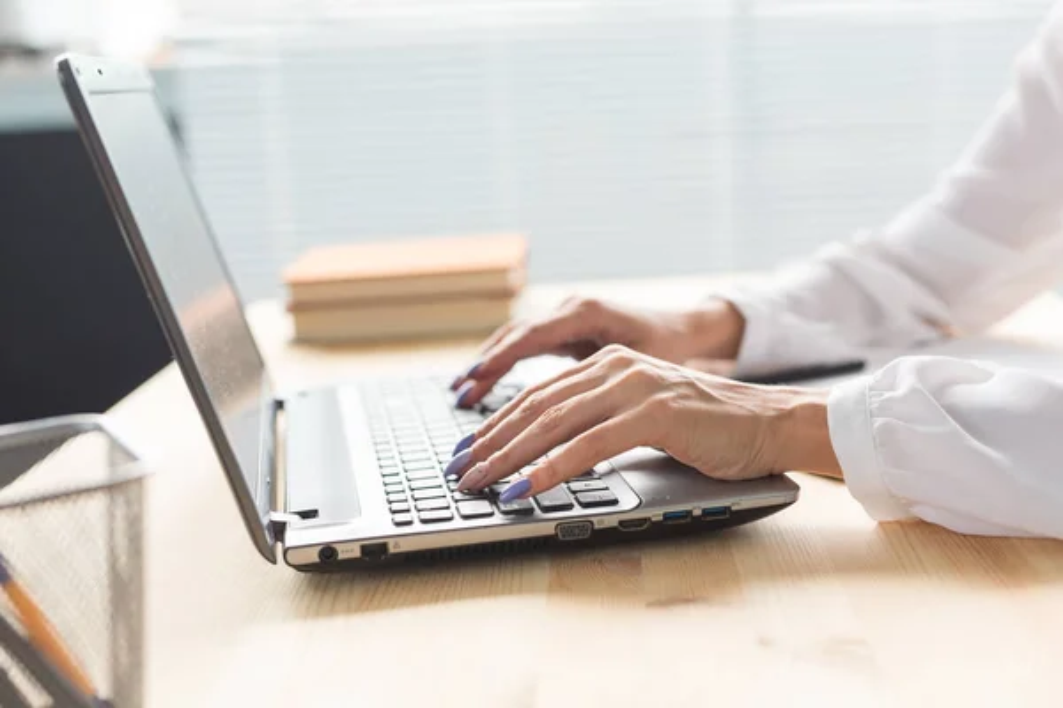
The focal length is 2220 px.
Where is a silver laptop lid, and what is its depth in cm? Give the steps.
Pixel: (181, 271)
Endpoints: (96, 59), (273, 561)
Span in pixels = √((273 − 96)² + (561 − 59)²) = 532 px
Real span ≈ 25.3 cm
Distance from the camera = focal length × real span / span in pixels = 2220 × 25.3 / 532 = 105.6 cm
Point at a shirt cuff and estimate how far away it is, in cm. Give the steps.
Pixel: (861, 450)
Endpoints: (840, 384), (883, 519)
Span in pixels = √((883 − 840)² + (519 − 384)²) = 142 px
Real span ≈ 6.5 cm
Distance from the camera = focal length × real span / span in pixels = 2220 × 6.5 / 142 = 101.6 cm
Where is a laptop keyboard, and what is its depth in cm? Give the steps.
Pixel: (429, 450)
Endpoints: (369, 420), (612, 505)
Span in pixels = √((612 − 369)² + (505 − 420)²) = 257 px
Real span ≈ 12.9 cm
Distance from the camera = focal length × real span / span in pixels = 2220 × 12.9 / 257 = 111.4 cm
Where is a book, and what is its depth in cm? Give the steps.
Pixel: (410, 269)
Endpoints: (284, 278), (525, 261)
Span in pixels = √((525 − 284)² + (278 − 261)²) = 242 px
Real span ≈ 17.1 cm
Distance from the camera = focal length × real span / span in pixels = 2220 × 17.1 / 242 = 156.9 cm
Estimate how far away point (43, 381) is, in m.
1.914
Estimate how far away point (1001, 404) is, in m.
1.022
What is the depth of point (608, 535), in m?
0.996
